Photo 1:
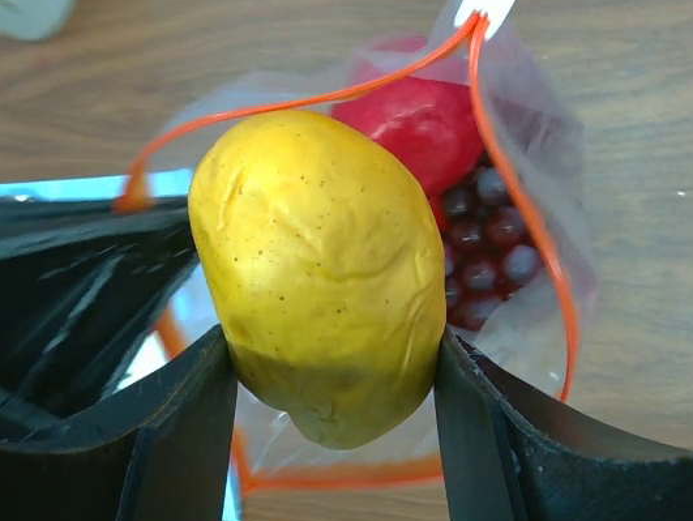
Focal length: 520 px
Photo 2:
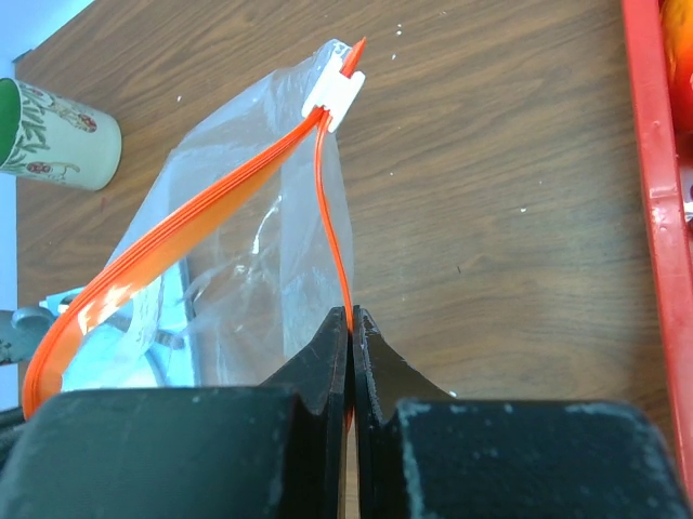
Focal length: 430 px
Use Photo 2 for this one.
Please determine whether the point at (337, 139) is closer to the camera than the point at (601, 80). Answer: no
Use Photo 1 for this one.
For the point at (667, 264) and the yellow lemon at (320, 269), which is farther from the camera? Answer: the point at (667, 264)
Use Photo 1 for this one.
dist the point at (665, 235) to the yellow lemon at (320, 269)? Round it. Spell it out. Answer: twenty-nine centimetres
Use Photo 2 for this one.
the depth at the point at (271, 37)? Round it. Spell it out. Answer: forty-one centimetres
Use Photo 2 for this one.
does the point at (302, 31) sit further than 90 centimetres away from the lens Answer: no
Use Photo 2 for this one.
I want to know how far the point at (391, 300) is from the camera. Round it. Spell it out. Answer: thirty-four centimetres
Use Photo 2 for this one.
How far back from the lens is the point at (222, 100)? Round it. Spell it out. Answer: forty-four centimetres
